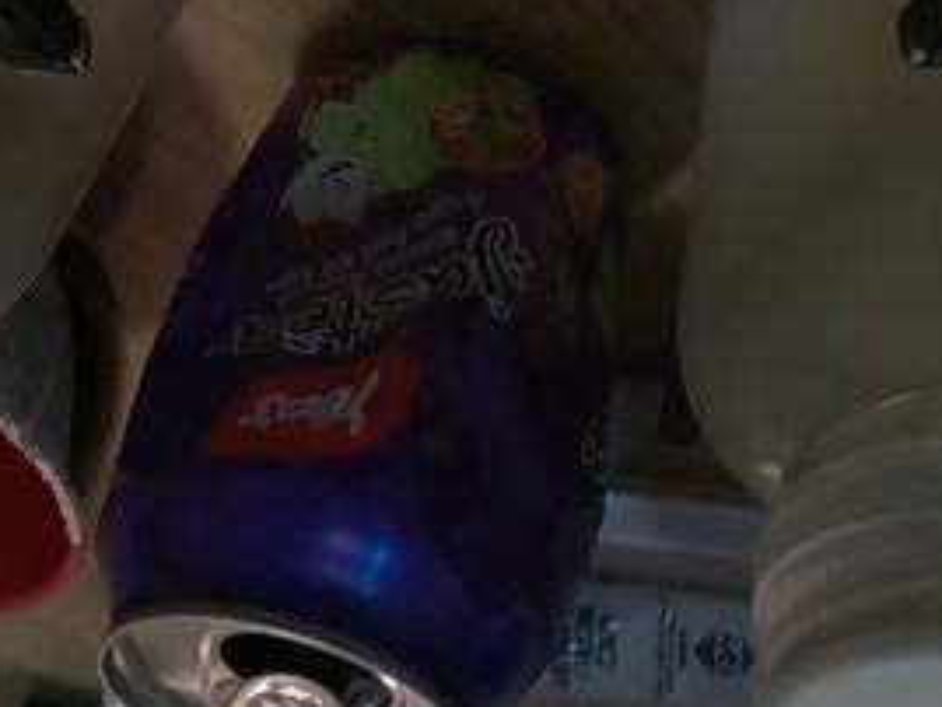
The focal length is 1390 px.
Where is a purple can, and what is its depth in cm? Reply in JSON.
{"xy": [358, 484], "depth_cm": 16.2}
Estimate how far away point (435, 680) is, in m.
0.162
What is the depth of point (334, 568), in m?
0.159
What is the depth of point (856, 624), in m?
0.106
